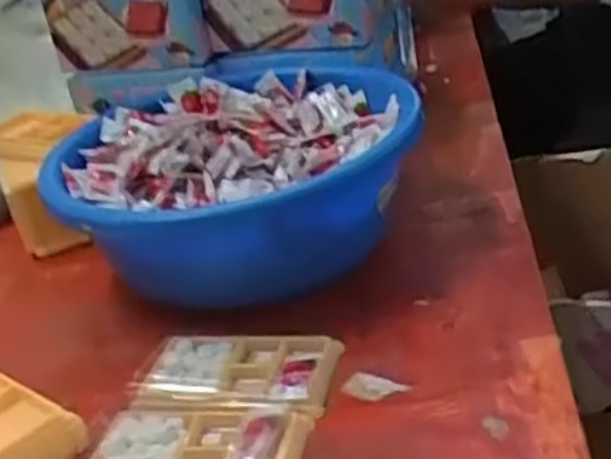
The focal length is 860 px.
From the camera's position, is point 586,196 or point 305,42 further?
point 586,196

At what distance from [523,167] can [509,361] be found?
1.803 feet

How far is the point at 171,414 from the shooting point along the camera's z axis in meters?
0.58

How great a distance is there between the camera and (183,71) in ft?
2.94

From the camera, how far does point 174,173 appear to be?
767mm

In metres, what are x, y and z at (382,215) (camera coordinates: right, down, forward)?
(0.063, -0.011, 0.704)

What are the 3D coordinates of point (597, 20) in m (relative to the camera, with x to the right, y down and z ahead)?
(0.419, -0.299, 1.221)

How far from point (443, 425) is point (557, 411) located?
0.234 feet

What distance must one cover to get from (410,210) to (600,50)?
0.61 m

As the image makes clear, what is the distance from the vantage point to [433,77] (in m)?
1.13

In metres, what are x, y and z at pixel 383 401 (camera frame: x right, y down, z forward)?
(0.052, 0.115, 0.577)

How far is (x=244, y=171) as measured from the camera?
2.493 feet

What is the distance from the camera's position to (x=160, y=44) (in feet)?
2.90

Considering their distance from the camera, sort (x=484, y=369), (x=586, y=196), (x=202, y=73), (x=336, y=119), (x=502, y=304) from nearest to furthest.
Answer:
(x=484, y=369) < (x=502, y=304) < (x=336, y=119) < (x=202, y=73) < (x=586, y=196)

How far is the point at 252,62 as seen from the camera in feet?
2.88

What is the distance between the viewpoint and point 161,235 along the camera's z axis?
2.095ft

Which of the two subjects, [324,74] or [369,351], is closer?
[369,351]

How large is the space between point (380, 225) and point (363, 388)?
165 mm

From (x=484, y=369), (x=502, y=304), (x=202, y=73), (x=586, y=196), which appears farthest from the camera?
(x=586, y=196)

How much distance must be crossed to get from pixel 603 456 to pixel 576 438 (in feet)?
1.31

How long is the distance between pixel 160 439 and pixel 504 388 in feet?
0.75

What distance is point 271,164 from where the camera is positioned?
767 mm

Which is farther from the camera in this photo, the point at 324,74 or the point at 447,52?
the point at 447,52
